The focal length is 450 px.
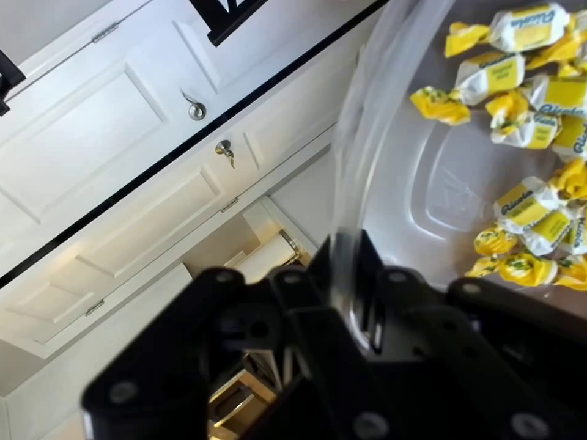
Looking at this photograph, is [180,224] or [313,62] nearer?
[313,62]

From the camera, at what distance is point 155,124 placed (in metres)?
1.512

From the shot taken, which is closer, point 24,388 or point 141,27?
point 141,27

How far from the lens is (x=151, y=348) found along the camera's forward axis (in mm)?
93

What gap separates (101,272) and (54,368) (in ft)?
2.296

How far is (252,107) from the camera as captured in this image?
1.676 m

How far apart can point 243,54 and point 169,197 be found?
0.624 meters

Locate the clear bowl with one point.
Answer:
(450, 162)

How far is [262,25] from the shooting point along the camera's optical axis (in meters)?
1.502

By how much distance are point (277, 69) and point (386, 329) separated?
1654 mm

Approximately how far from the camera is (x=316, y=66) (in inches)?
67.78

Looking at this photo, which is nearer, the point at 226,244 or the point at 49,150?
the point at 49,150

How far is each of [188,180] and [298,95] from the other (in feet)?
1.809

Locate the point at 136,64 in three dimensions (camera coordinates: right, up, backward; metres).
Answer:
(-0.475, 0.471, -1.330)

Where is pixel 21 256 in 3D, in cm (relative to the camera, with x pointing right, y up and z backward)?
(-98.3, -13.4, -155.6)

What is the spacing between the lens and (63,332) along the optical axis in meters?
1.982

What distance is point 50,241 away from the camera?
1585 millimetres

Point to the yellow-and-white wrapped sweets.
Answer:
[566, 98]

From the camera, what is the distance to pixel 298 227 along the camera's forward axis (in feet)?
6.614
